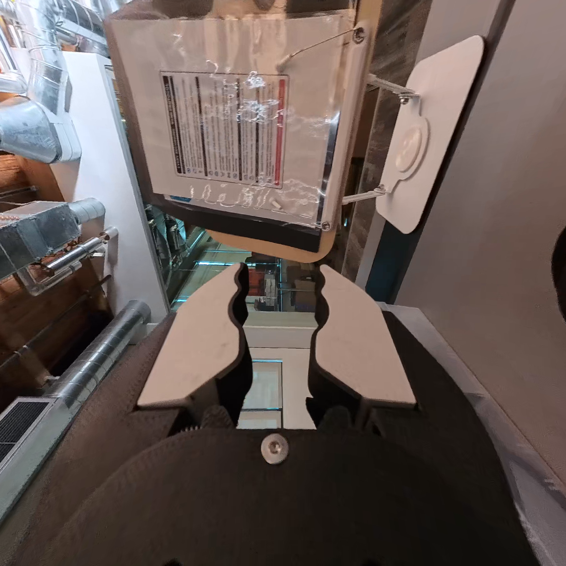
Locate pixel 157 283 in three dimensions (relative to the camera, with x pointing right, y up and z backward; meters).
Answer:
(-1.647, -0.002, -3.117)

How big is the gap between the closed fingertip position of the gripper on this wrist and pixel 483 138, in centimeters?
27.4

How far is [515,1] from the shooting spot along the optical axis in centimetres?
22.1

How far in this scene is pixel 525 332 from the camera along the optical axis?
19.9 cm

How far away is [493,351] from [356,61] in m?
0.31

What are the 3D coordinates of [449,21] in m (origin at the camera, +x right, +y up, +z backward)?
(0.213, 0.336, -0.305)

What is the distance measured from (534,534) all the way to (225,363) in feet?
0.73

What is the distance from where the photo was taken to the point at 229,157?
34.5cm

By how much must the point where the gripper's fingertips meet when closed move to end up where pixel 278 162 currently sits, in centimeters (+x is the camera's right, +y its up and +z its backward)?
(-0.6, 15.9, -18.4)

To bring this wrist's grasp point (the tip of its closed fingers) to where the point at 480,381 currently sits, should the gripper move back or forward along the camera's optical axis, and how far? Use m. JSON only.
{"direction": "forward", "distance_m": 0.095}

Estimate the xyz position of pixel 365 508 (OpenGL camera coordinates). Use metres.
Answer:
(0.015, -0.040, -0.042)

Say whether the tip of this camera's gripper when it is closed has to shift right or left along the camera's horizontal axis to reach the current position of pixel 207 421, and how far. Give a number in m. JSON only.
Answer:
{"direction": "left", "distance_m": 0.017}

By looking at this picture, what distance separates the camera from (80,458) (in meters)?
0.05

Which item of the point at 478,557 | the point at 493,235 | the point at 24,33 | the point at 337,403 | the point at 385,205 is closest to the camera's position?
the point at 478,557

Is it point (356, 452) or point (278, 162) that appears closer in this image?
point (356, 452)

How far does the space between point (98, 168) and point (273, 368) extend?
3084 mm

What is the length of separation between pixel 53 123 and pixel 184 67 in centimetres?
264.7

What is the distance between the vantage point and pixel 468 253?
260 millimetres

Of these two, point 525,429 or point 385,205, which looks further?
point 385,205

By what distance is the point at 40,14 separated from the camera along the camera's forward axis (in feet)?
5.52

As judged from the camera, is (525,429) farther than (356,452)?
Yes

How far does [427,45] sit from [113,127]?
279.4cm

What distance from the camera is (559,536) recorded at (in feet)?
0.48

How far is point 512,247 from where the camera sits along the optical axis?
21.3 cm

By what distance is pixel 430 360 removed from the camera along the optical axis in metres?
0.07

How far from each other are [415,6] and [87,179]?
3.14m

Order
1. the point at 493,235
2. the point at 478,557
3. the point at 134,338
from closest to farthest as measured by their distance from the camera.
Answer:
the point at 478,557 → the point at 493,235 → the point at 134,338
